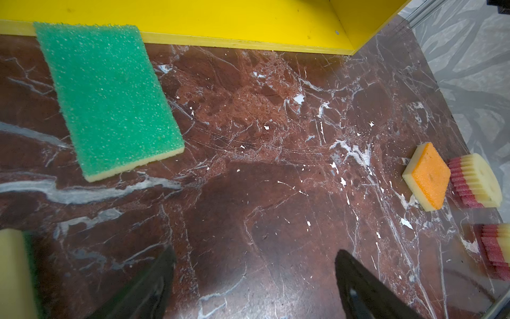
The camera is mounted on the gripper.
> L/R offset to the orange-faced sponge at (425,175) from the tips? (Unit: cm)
right by 29.6
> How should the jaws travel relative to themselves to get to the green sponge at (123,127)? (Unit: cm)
left by 9.8, then up by 4.7, then forward by 7.1
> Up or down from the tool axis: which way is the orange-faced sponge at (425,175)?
down
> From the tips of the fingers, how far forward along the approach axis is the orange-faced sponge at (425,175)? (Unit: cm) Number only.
19.5
